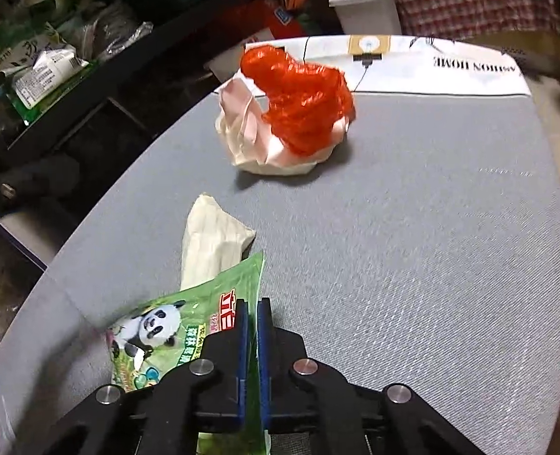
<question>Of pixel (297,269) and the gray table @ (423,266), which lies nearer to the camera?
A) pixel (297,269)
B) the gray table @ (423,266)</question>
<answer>B</answer>
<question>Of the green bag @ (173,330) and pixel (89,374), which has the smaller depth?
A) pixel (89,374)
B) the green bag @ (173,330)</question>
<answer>B</answer>
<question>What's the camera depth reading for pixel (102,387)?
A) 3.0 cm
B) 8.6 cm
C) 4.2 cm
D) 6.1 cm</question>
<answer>D</answer>
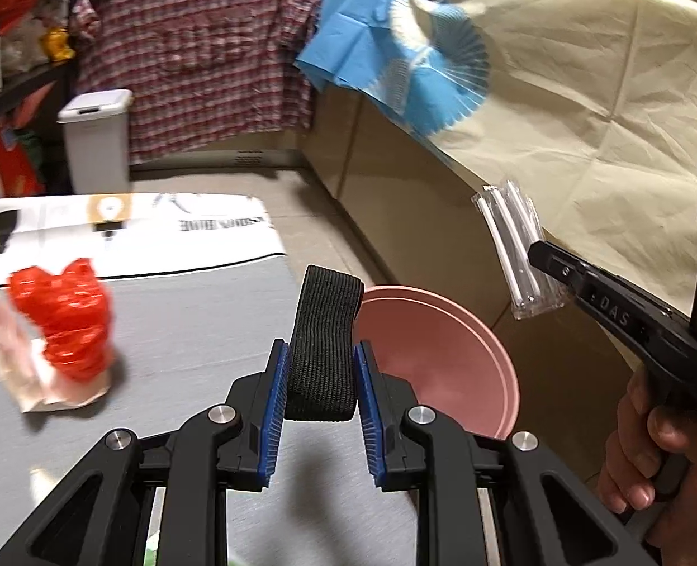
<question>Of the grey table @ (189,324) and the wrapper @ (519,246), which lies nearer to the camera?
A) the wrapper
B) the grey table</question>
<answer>A</answer>
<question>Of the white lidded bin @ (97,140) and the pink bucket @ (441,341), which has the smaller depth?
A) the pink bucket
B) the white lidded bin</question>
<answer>A</answer>
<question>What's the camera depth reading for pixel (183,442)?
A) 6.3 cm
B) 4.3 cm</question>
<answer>A</answer>
